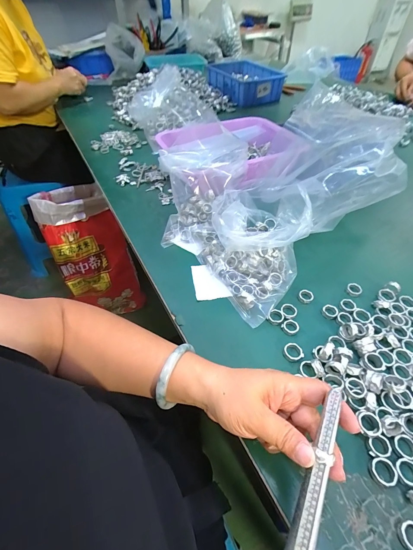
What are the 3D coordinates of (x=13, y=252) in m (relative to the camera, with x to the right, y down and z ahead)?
(-1.122, -0.132, 1.516)

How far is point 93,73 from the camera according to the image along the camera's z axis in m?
1.15

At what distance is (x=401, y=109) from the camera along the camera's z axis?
837 mm

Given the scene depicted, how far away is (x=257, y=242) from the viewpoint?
37.0 centimetres

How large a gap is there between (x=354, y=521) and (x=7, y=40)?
3.770ft

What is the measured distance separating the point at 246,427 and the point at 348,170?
0.35 meters

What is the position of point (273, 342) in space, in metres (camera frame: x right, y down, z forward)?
(0.087, 0.088, 0.341)

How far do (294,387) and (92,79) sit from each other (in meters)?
1.41

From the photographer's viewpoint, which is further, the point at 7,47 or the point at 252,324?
the point at 7,47

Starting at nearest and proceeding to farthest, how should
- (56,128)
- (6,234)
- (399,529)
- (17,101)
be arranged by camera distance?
(399,529)
(17,101)
(56,128)
(6,234)

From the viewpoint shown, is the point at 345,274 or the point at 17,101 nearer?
the point at 345,274

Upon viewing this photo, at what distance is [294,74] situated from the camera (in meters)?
1.14

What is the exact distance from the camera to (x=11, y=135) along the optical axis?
90.4 cm

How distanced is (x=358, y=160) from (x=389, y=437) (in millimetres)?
350

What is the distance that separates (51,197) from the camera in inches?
38.57

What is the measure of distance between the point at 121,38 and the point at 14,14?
0.53 m

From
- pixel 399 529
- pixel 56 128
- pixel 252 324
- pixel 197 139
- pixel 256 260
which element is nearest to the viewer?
pixel 399 529

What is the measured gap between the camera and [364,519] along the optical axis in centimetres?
23.0

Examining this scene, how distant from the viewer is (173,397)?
0.27 m

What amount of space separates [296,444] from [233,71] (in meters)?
1.34

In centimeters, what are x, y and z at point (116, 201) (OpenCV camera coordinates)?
(-19.0, -15.5, 55.3)

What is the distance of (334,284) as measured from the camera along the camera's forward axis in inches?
16.15
